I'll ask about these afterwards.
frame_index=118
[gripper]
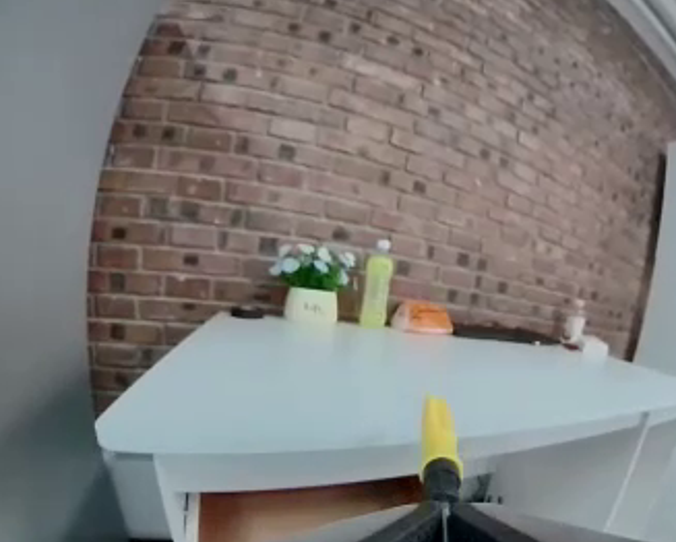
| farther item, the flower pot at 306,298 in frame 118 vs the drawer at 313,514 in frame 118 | The flower pot |
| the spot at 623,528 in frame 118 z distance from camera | 48 cm |
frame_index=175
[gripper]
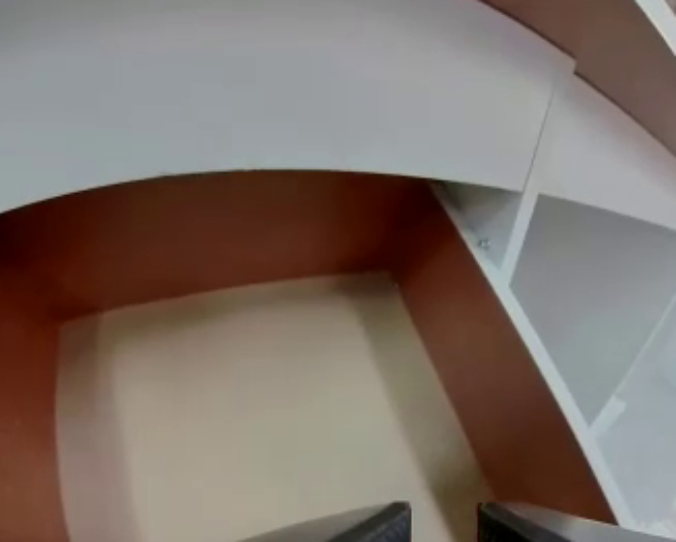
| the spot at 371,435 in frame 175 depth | 19 cm |
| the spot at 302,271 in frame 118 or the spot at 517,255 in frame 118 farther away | The spot at 517,255 in frame 118 |
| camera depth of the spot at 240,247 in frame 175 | 24 cm |
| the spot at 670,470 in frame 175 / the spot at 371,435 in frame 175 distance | 136 cm |
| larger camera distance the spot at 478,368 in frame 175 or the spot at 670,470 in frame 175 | The spot at 670,470 in frame 175 |
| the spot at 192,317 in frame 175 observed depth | 23 cm |
